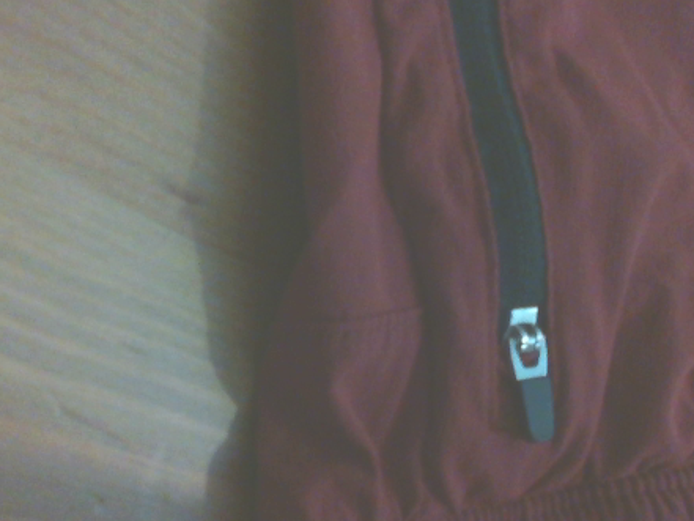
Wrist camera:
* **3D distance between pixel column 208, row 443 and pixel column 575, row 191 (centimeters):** 7.7
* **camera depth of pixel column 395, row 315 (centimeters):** 14.8
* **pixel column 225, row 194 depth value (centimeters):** 14.5
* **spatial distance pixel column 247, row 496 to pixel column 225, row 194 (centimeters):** 4.6
